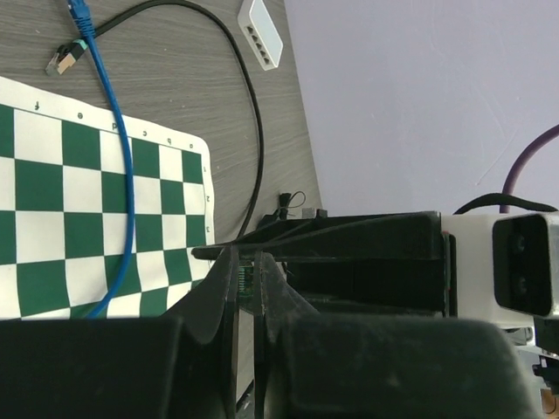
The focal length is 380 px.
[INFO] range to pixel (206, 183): 18.1 inches
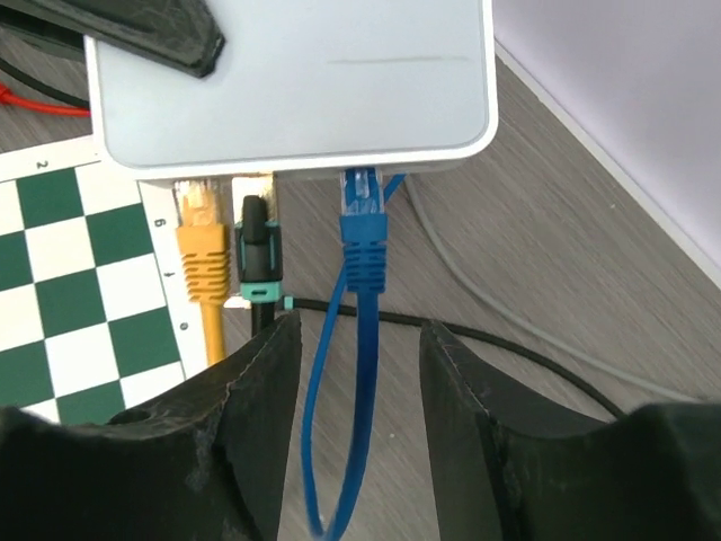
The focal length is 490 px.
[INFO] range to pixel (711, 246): 14.9 inches
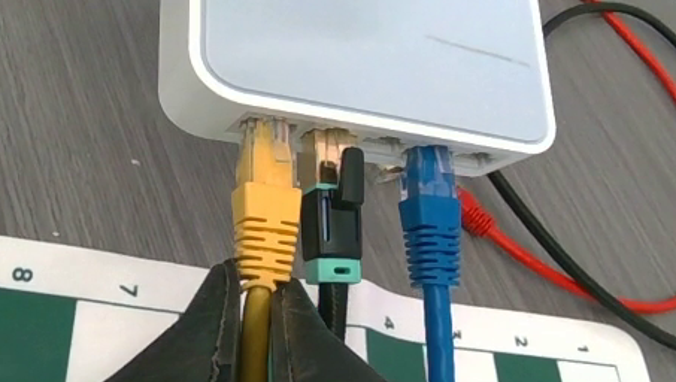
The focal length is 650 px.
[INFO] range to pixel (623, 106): 17.6 inches
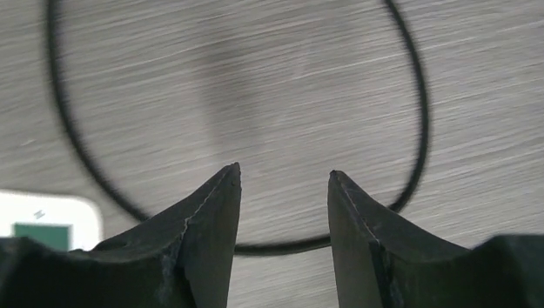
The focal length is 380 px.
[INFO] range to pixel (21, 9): 8.7 inches
